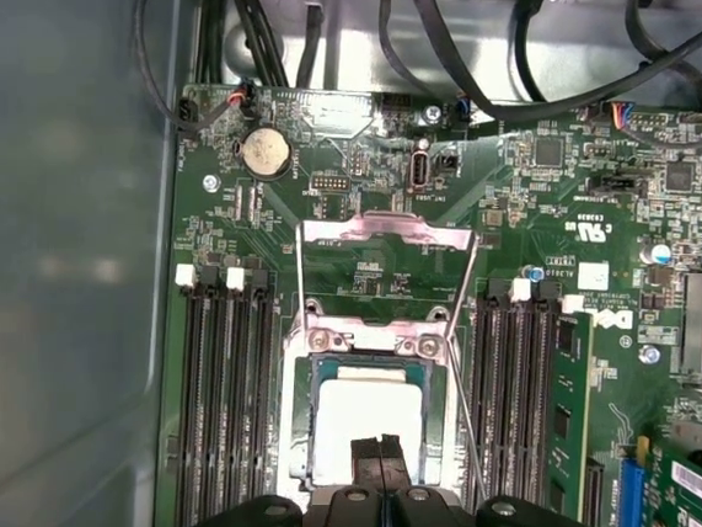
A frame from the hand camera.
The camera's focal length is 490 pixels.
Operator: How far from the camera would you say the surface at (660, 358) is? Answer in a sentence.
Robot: I'd estimate 212 millimetres.
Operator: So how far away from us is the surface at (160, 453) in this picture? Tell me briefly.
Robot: About 210 millimetres from the camera.
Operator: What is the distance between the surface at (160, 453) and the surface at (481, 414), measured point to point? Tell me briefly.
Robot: Just about 139 millimetres.
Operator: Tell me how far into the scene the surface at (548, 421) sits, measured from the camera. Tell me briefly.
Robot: Estimated at 205 millimetres.
